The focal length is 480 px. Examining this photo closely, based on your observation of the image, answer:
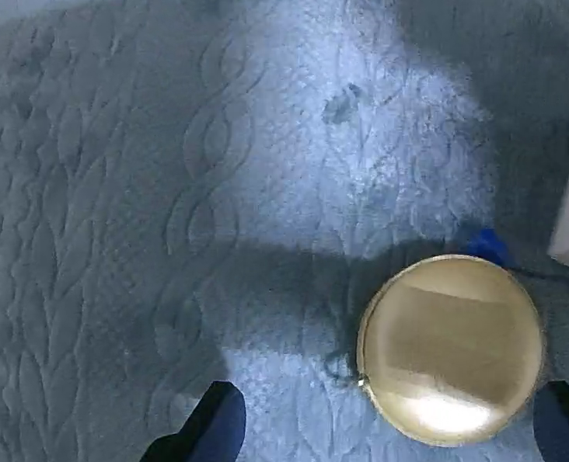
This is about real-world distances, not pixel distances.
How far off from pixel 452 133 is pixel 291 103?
0.05 m

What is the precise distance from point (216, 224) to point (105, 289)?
0.04 metres

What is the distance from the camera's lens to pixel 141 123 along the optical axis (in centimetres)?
14.6

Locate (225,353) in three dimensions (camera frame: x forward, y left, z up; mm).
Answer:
(132, 17, -34)

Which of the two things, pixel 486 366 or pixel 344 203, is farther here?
pixel 344 203

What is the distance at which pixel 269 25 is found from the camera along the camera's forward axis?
0.493 ft

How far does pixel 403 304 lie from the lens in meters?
0.12

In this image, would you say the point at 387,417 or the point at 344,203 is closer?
the point at 387,417

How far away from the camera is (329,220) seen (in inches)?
5.39

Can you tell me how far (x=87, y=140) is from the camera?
14.7 centimetres

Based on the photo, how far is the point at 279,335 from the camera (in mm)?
132

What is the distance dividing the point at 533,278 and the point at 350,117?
0.07 m

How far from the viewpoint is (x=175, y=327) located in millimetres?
134

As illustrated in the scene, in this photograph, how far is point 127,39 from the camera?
0.15 metres

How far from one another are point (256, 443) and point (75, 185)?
9.6cm

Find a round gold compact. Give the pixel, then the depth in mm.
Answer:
[450, 347], 115 mm

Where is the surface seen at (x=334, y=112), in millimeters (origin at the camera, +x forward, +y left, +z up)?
(143, -14, 36)

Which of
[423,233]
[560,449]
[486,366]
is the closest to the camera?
[560,449]
